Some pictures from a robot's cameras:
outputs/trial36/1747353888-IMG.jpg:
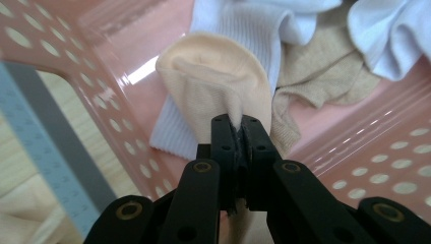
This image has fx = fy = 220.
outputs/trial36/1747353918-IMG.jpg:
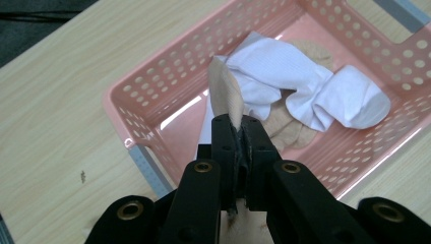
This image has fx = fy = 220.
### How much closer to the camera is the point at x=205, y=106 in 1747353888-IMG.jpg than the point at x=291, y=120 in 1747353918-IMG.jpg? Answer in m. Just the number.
0.142

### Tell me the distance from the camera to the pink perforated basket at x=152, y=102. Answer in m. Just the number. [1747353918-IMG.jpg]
0.282

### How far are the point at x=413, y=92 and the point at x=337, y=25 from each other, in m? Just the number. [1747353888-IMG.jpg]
0.081

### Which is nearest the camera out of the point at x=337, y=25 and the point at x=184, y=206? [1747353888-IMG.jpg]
point at x=184, y=206

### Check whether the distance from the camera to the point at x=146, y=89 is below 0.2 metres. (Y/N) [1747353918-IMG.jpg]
N

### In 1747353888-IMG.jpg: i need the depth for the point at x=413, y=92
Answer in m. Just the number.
0.158

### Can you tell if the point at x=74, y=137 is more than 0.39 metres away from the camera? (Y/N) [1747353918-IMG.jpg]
N

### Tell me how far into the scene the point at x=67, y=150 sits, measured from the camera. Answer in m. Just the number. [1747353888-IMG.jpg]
0.080

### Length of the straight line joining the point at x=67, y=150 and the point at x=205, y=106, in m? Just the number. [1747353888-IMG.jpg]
0.062

